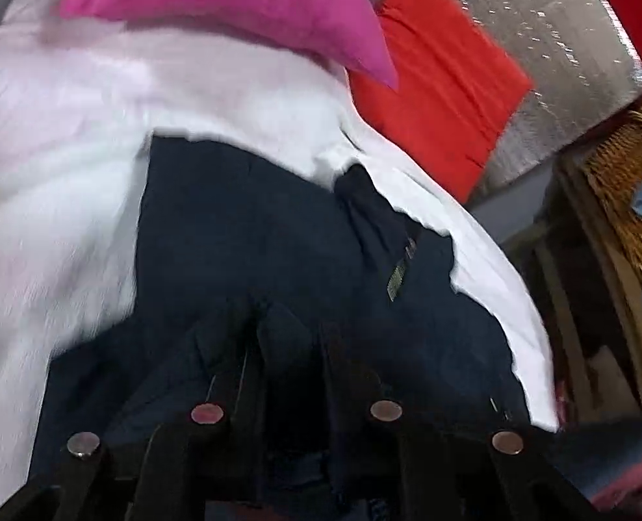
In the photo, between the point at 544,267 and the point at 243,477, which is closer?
the point at 243,477

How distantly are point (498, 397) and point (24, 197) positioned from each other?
1.350 ft

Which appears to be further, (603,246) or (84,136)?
(603,246)

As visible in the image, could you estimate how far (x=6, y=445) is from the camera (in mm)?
133

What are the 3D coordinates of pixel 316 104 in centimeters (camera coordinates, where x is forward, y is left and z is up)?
(45.1, 0.3, 18.5)

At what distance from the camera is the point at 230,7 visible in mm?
277

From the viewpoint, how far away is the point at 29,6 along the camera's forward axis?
0.833 feet

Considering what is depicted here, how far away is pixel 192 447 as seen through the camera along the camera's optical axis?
0.208ft

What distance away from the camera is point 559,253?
3.633 ft

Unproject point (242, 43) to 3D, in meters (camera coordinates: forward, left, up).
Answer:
(0.372, 0.080, 0.229)

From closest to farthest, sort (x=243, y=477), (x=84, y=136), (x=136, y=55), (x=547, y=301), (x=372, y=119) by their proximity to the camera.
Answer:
(x=243, y=477) → (x=84, y=136) → (x=136, y=55) → (x=372, y=119) → (x=547, y=301)

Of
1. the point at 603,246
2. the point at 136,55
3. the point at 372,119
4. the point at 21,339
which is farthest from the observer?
the point at 603,246

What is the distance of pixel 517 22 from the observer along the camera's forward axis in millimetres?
706

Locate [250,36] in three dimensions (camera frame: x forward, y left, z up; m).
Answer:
(0.374, 0.072, 0.240)

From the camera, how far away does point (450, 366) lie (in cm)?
30.2

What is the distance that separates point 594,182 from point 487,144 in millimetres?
284

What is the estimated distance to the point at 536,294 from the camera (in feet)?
3.66

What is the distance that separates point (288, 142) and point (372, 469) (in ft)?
1.35

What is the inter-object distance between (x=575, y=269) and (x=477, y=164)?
563mm

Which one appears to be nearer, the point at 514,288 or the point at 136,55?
the point at 136,55

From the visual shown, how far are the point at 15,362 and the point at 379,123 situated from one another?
0.64 m

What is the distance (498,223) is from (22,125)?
125.4 centimetres

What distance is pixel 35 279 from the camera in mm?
181
